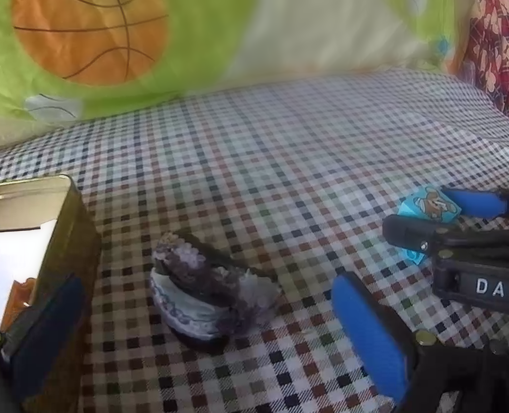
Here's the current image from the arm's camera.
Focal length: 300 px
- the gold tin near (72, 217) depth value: 0.140 m
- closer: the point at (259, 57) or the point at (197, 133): the point at (197, 133)
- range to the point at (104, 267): 0.168 m
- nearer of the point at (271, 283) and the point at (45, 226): the point at (271, 283)
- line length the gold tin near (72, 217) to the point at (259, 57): 0.281 m
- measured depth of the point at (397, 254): 0.181 m
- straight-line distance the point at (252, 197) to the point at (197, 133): 0.102 m
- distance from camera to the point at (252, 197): 0.218 m
